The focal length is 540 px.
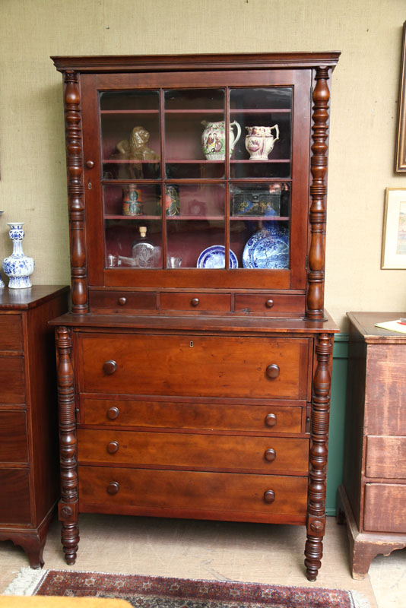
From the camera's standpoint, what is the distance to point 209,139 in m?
2.26

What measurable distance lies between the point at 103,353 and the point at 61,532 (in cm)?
88

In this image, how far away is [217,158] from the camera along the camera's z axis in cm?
226

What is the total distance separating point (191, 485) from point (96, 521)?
664mm

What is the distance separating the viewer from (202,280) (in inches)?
90.9

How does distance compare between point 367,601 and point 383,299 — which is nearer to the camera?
point 367,601

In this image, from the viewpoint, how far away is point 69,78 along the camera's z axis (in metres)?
2.21

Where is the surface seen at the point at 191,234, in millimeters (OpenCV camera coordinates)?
(-51, -303, 2334)

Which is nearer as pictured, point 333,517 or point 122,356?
point 122,356

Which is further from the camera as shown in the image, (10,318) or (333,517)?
(333,517)

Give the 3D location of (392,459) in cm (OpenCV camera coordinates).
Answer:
(78, 64, 220)

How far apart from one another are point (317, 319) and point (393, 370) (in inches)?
14.3

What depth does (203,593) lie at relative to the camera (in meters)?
2.14

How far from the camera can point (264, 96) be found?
2.19 metres

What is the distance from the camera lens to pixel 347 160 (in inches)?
99.4

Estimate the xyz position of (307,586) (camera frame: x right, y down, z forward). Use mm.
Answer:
(428, 1155, 2189)

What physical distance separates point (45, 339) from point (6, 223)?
0.72 meters

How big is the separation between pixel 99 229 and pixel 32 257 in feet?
2.01

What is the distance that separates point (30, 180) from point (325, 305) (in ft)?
5.24

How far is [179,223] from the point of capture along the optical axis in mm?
2328

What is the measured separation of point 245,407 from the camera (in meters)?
2.21
